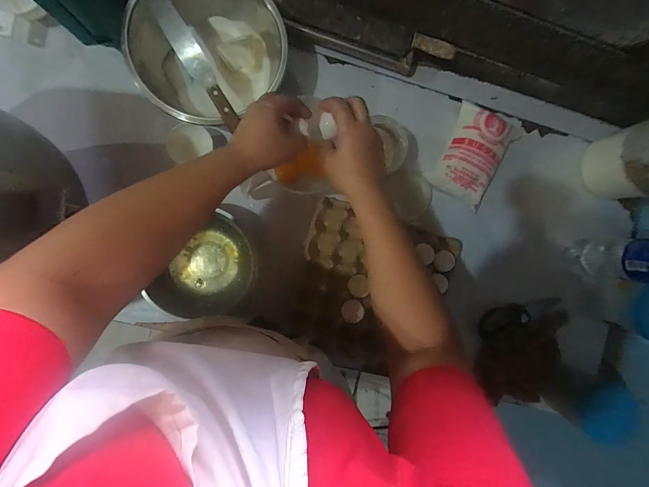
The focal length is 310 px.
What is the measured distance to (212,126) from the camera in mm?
548

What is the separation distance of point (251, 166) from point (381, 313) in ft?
0.82

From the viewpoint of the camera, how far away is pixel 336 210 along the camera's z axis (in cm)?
61.0

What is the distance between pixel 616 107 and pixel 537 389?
0.60 metres

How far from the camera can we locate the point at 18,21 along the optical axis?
52.4 cm

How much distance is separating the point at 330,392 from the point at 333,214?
1.283 feet

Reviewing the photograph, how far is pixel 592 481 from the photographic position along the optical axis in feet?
2.01

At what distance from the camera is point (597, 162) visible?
2.072 feet

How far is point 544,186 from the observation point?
0.70 meters

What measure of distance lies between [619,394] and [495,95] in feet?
2.33

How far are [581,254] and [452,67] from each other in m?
0.48

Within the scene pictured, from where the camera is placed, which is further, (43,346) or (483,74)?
(483,74)

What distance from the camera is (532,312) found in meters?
0.71

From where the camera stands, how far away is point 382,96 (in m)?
0.63

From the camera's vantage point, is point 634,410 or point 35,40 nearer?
point 35,40

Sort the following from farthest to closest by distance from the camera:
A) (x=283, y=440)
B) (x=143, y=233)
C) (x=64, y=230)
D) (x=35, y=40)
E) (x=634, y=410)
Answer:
1. (x=634, y=410)
2. (x=35, y=40)
3. (x=143, y=233)
4. (x=64, y=230)
5. (x=283, y=440)

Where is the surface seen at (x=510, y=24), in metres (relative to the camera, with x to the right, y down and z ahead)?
(0.312, -0.367, 0.514)

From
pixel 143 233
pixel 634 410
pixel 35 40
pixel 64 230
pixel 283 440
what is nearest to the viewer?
pixel 283 440

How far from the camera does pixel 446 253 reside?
0.61 meters

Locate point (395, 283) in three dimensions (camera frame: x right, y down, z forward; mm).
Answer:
(90, 51, 390)

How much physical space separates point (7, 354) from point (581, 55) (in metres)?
0.85

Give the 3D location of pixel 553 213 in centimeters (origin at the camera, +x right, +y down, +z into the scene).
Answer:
(50.9, -6.8, 68.3)

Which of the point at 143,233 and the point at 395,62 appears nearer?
the point at 143,233
